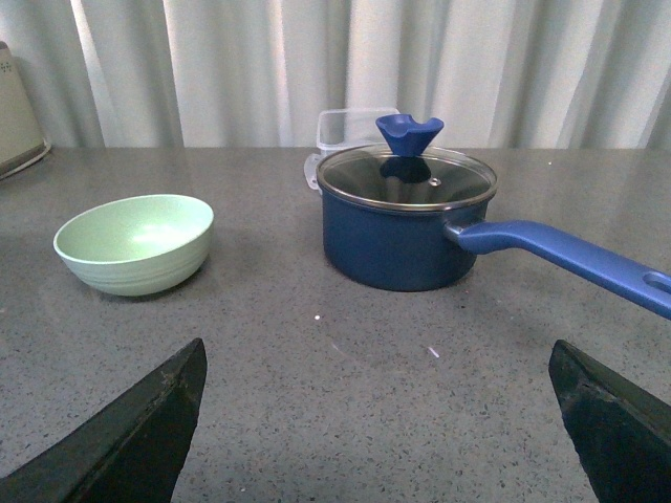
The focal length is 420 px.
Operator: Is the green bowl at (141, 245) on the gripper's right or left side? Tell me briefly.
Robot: Left, as far as I can tell.
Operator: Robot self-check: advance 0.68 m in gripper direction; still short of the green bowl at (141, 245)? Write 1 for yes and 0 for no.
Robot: 0
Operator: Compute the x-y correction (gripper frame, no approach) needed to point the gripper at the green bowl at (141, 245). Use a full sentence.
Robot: Move the gripper 0.212 m to the left and 0.137 m down.
